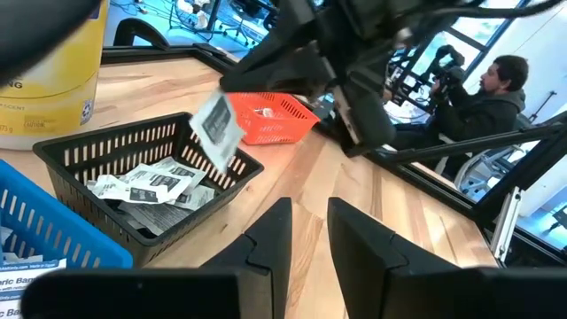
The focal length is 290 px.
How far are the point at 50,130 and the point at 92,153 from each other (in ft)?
0.198

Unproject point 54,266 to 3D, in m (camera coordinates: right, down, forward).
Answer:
(-0.127, 0.057, 0.156)

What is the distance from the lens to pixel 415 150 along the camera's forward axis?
2.018 feet

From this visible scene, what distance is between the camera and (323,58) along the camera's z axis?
214mm

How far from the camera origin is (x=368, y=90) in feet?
0.722

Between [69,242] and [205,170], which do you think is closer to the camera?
[69,242]

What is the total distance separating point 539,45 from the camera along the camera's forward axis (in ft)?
10.235

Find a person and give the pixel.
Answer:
(487, 101)

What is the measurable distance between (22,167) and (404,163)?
2.061 feet

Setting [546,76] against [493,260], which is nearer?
[493,260]

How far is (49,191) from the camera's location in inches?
9.31

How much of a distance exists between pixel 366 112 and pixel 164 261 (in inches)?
8.01

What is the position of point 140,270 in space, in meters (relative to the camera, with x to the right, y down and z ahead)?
(-0.018, 0.013, 0.035)

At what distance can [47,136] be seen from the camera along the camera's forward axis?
259 millimetres

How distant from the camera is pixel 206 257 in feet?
0.845

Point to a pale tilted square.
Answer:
[215, 128]

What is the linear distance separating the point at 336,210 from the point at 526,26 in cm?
436.8

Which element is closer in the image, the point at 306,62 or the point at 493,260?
the point at 306,62

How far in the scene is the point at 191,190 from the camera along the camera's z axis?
296 millimetres
